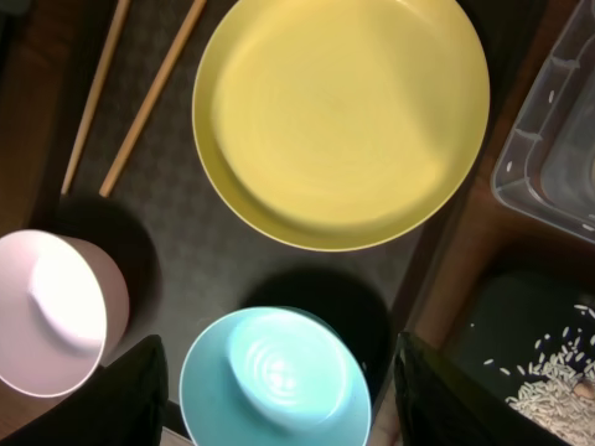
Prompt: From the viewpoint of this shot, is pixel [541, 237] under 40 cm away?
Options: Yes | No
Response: Yes

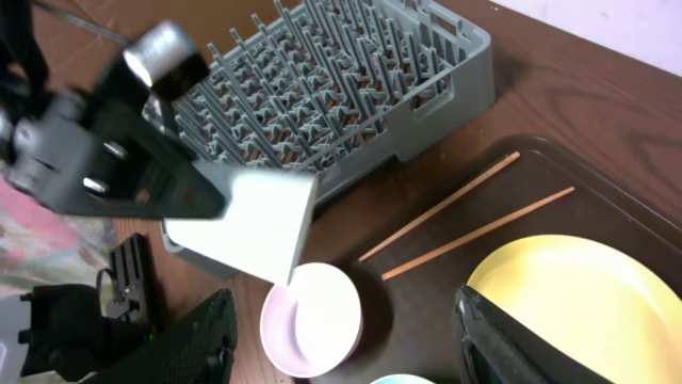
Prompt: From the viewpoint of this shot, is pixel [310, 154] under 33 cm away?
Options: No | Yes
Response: No

